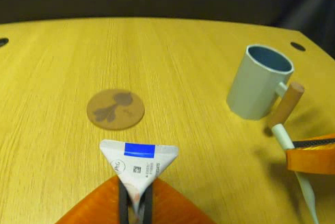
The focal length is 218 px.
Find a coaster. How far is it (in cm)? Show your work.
Pixel: (115, 109)
Edge pixels: (86, 109), (144, 109)
Size in the image = 144 - 86 = 58 px
Real size ≈ 8.1 cm
Depth = focal length * real size / size in the image = 218 * 8.1 / 58 = 30.4 cm
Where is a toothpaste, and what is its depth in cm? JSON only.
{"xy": [139, 164], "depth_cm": 12.8}
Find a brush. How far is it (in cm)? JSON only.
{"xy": [303, 179], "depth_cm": 15.4}
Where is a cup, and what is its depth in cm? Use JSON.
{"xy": [257, 82], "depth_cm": 25.8}
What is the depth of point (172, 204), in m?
0.102
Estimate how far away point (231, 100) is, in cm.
31.4
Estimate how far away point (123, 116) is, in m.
0.289
